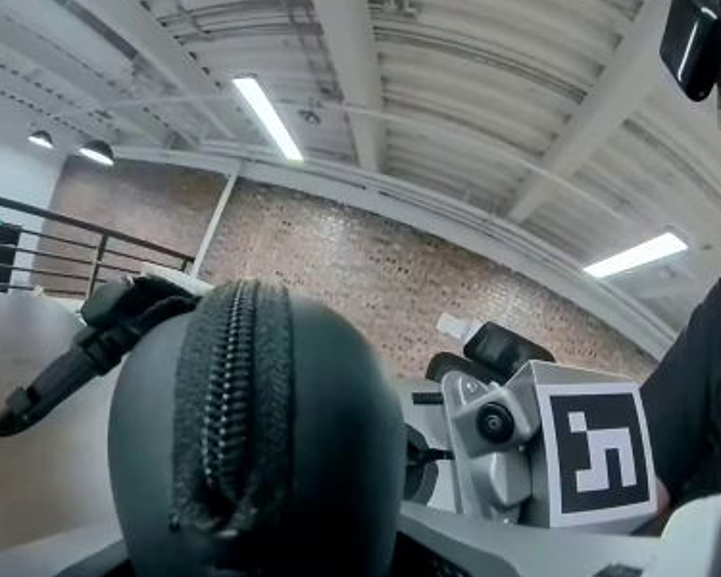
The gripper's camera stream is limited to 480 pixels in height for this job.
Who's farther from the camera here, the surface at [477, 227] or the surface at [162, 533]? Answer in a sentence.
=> The farther one is the surface at [477, 227].
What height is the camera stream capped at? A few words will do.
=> 480 pixels
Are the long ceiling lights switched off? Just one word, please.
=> No
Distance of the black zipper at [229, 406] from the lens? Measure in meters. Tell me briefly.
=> Around 0.06 m.
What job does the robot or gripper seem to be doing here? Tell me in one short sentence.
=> It seems to be handling a dark, rounded item with a zipper on it.
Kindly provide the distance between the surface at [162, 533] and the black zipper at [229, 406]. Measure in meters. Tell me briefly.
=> roughly 0.04 m
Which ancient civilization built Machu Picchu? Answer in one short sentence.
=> The Inca built Machu Picchu.
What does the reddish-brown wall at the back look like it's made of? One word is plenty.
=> Brick
